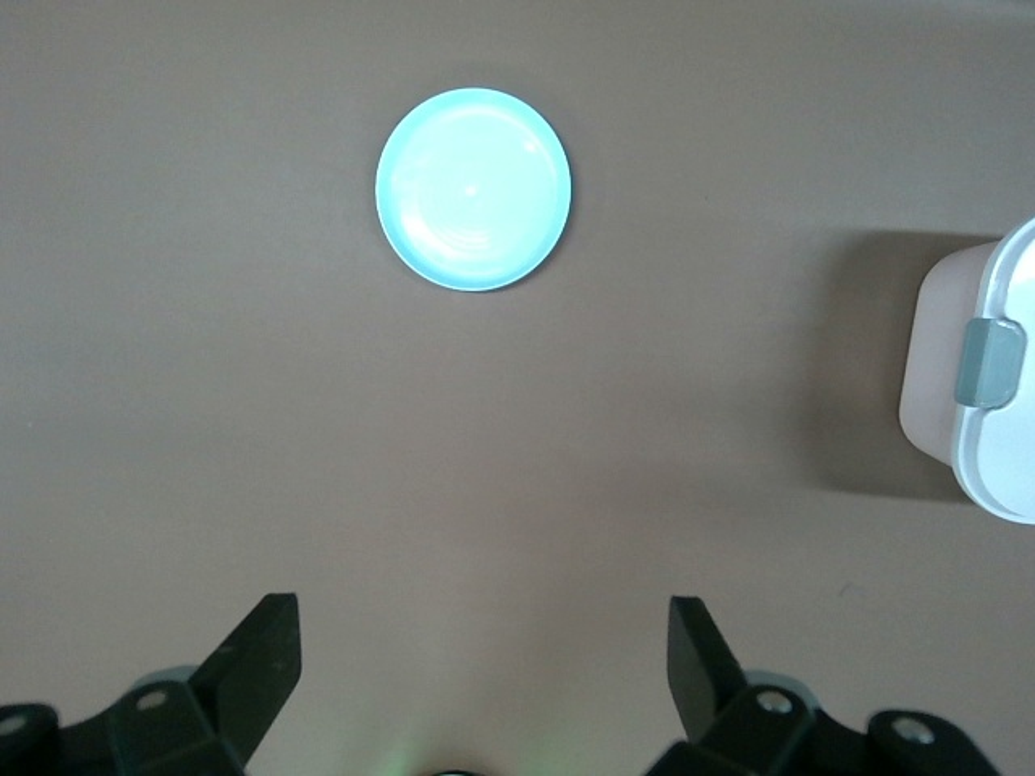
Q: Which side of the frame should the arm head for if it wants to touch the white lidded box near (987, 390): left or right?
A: right
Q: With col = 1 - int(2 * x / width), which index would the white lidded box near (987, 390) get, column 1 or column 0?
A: column 0
